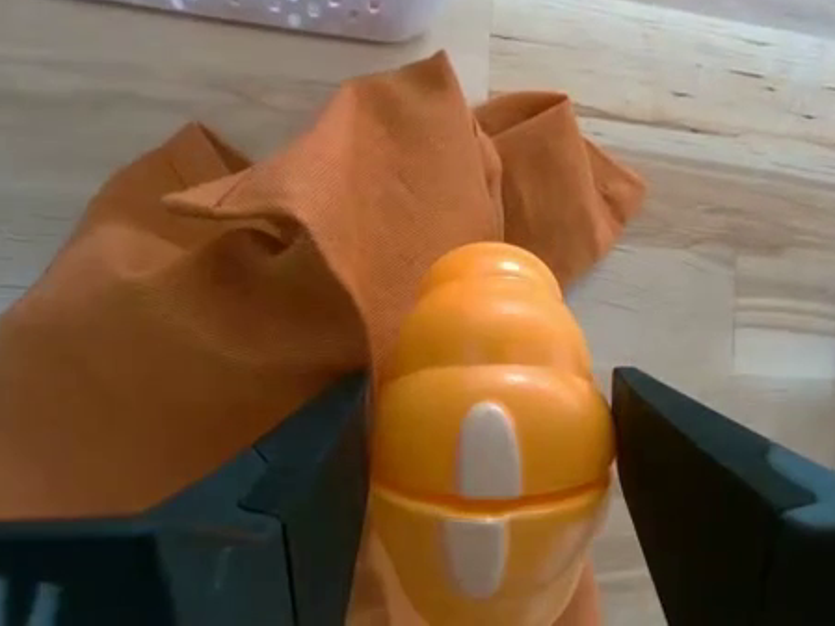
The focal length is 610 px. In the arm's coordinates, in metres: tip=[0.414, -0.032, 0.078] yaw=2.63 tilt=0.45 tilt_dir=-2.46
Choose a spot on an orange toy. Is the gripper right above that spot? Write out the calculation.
Orange toy: pixel (493, 446)
Where the gripper would land: (501, 394)
Gap right in the picture ≈ -0.007 m
Gap up in the picture ≈ -0.005 m
Picture right, in the arm's axes = (cos(yaw), sin(yaw)) = (cos(2.63), sin(2.63)) = (-0.872, 0.490)
Picture up, in the arm's axes = (-sin(yaw), cos(yaw)) = (-0.490, -0.872)
Move = gap right * picture right + gap up * picture up = -0.007 * (-0.872, 0.490) + (-0.005) * (-0.490, -0.872) = (0.009, 0.001) m
Target = tip + move = (0.414, -0.032) + (0.009, 0.001) = (0.423, -0.031) m
Distance to move = sqrt(0.009^2 + 0.001^2) = 0.009 m
Lined up (within 0.02 m)? 0.009 < 0.02, so yes
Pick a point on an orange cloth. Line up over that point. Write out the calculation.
Orange cloth: pixel (220, 292)
Where the gripper would land: (501, 394)
Gap right in the picture ≈ -0.056 m
Gap up in the picture ≈ 0.019 m
Picture right, in the arm's axes = (cos(yaw), sin(yaw)) = (cos(2.63), sin(2.63)) = (-0.872, 0.490)
Picture up, in the arm's axes = (-sin(yaw), cos(yaw)) = (-0.490, -0.872)
Move = gap right * picture right + gap up * picture up = -0.056 * (-0.872, 0.490) + 0.019 * (-0.490, -0.872) = (0.040, -0.044) m
Target = tip + move = (0.414, -0.032) + (0.040, -0.044) = (0.454, -0.076) m
Distance to move = sqrt(0.040^2 + (-0.044)^2) = 0.059 m
Lined up already (within 0.02 m)? 0.059 >= 0.02, so no
